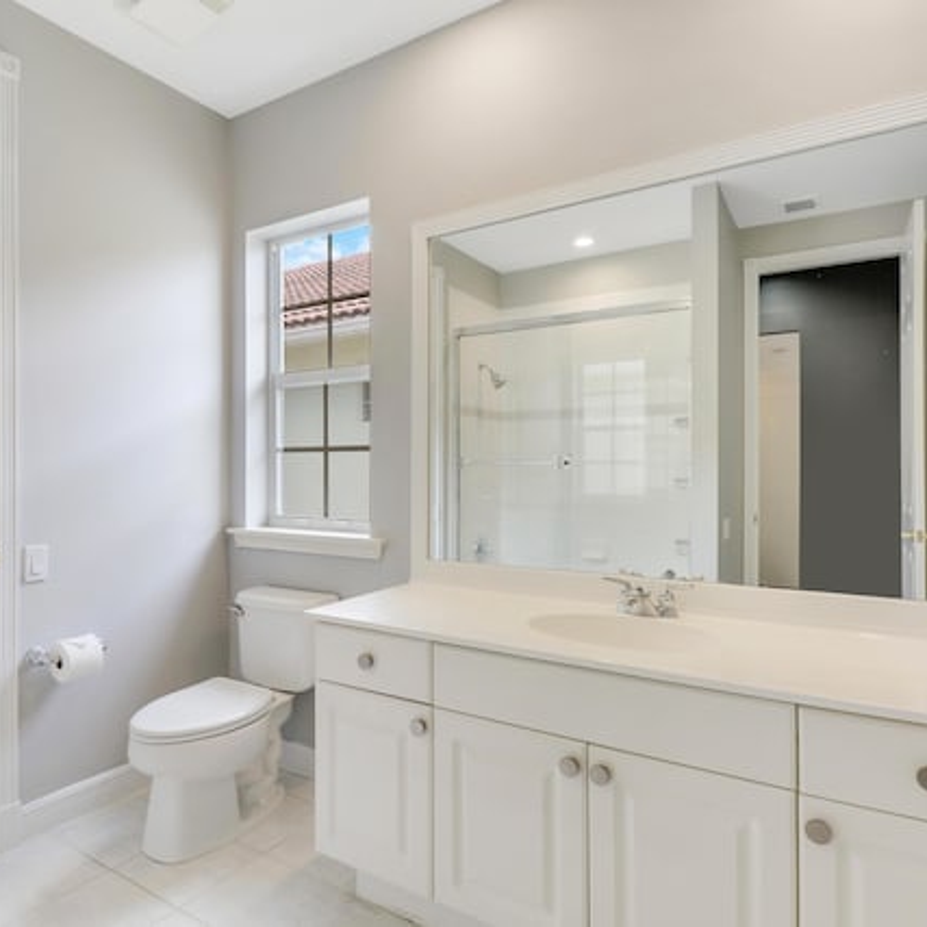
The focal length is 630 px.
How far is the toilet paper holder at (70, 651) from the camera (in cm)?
207.2
